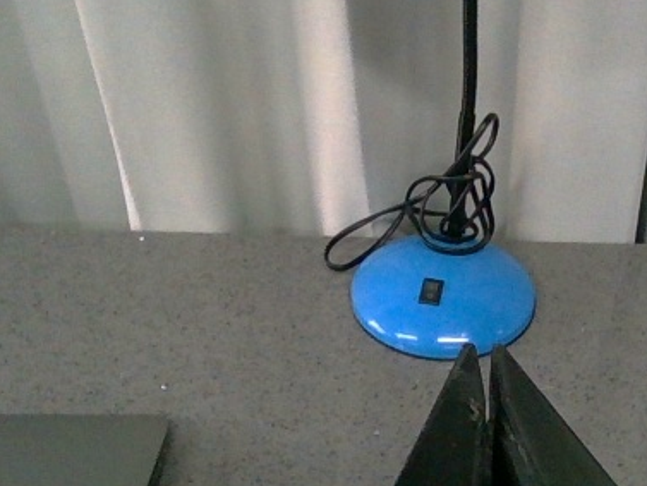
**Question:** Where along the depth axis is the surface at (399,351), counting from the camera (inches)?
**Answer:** ~18.7 in

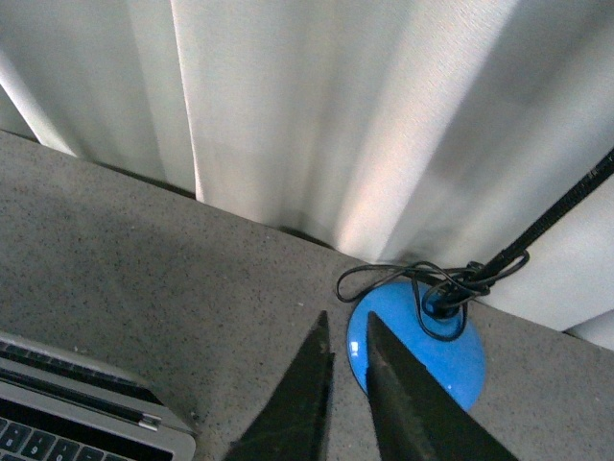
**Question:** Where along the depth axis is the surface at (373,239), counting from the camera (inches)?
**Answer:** ~15.0 in

